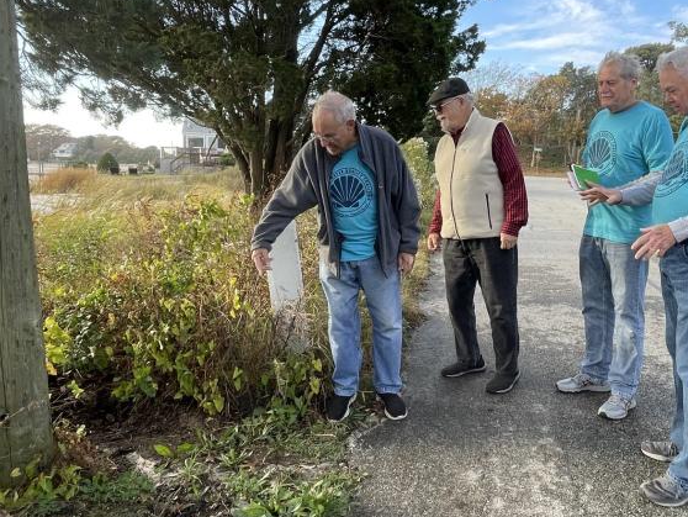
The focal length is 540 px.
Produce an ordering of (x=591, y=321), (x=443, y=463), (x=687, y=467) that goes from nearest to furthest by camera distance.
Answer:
1. (x=687, y=467)
2. (x=443, y=463)
3. (x=591, y=321)

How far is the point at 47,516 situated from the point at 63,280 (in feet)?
7.24

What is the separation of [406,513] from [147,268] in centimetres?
218

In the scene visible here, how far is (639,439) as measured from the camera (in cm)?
272

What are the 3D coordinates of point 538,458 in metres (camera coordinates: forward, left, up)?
(2.63, -0.98, -0.99)

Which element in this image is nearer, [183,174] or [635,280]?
[635,280]

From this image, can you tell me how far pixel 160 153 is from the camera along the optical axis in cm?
4232

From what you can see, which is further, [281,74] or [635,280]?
[281,74]

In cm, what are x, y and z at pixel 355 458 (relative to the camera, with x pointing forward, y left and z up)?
(275, -8, -98)

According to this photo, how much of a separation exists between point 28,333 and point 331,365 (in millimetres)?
1596

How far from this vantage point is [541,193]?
1899cm

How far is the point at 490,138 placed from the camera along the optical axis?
9.84 feet

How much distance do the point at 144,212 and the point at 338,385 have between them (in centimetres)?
276

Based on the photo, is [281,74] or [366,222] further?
[281,74]

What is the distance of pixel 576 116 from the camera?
3914 cm

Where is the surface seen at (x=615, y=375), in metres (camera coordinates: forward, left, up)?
(2.94, -1.56, -0.67)

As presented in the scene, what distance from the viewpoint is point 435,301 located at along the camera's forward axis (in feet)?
18.6

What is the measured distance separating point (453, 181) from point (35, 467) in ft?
8.04

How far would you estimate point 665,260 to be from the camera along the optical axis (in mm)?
2116

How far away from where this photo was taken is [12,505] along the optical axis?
2378 mm

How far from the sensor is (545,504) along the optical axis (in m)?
2.29

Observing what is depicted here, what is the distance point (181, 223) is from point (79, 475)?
6.70ft

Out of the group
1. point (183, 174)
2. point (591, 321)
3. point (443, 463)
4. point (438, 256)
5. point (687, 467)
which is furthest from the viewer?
point (183, 174)
